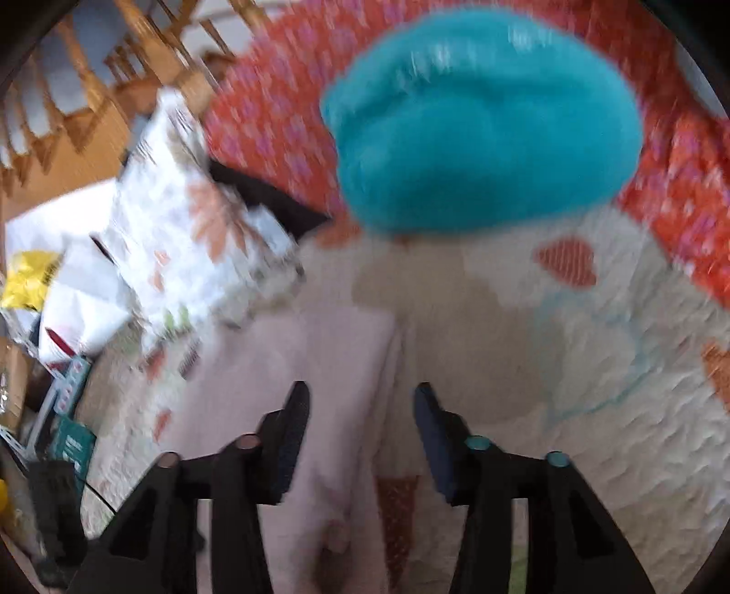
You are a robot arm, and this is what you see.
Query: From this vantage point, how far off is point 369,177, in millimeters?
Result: Maybe 236 millimeters.
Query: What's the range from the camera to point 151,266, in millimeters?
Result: It's 421 millimeters away.
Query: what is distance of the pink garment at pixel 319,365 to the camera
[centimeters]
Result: Its depth is about 20.1 centimeters.
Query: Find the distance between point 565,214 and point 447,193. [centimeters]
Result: Around 11.6 centimeters.
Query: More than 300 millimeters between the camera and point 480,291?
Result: No.
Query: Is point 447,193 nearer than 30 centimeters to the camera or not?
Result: Yes.
